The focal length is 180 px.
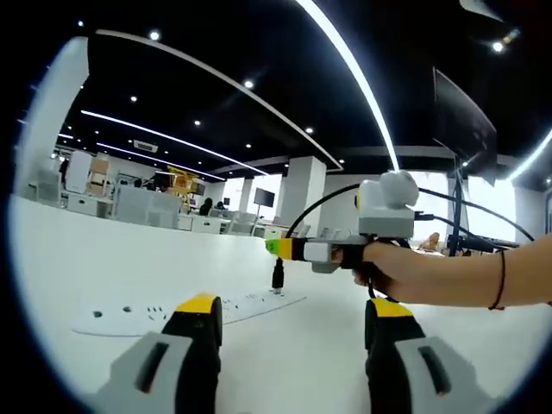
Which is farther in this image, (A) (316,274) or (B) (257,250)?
(B) (257,250)

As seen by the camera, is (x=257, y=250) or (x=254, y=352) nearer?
(x=254, y=352)

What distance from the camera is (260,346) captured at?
0.122m

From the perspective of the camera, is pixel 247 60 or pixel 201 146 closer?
pixel 247 60

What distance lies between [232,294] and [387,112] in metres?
3.274

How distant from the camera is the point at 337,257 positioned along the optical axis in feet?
0.613

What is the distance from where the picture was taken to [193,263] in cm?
30.3

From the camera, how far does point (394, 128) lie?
269.2 centimetres

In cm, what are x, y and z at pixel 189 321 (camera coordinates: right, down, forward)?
(-5.4, 5.9, 7.3)

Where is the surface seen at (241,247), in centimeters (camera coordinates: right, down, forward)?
(-16.0, 12.1, 58.5)

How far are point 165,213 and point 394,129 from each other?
11.943 feet

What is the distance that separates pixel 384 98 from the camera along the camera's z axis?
6.890ft

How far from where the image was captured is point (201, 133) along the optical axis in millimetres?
4055

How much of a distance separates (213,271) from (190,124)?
15.215ft

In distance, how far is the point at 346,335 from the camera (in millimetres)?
153

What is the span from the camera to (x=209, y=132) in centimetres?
402.9

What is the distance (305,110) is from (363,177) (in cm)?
273.9

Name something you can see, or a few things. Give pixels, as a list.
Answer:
- white power strip (121, 317)
- black data cable (315, 203)
- dark monitor (461, 120)
- white table (77, 259)
